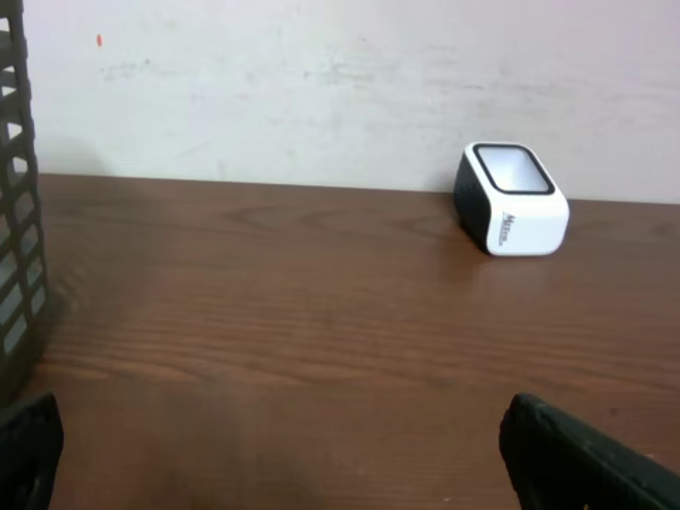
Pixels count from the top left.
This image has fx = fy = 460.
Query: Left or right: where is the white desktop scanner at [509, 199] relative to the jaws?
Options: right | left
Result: right
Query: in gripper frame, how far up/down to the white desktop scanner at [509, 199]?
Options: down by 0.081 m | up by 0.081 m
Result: down by 0.081 m
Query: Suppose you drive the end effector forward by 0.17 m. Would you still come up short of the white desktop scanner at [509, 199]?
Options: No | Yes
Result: Yes
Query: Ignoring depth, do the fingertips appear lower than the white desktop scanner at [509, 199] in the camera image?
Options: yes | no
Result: yes
